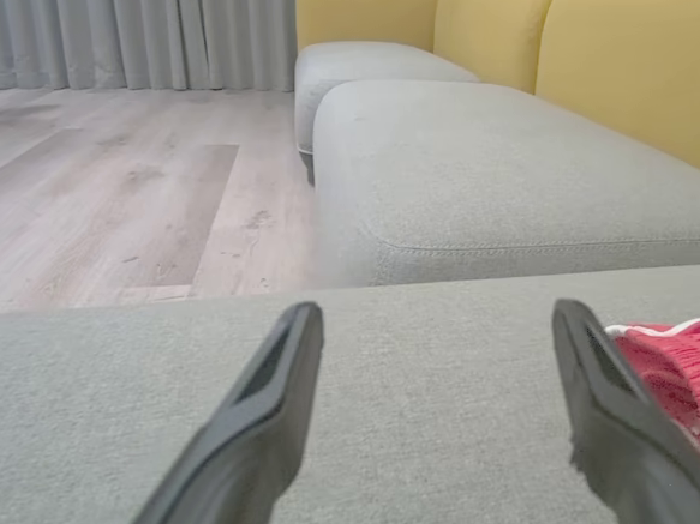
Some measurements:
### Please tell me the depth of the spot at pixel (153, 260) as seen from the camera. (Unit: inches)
52.9 inches

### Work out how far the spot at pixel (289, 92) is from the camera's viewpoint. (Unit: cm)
352.4 centimeters

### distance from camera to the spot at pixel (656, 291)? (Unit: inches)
15.5 inches

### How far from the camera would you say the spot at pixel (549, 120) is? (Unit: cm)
103.9 centimeters

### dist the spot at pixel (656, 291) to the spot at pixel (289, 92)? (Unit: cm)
333.7 centimeters

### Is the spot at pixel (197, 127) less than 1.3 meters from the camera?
no

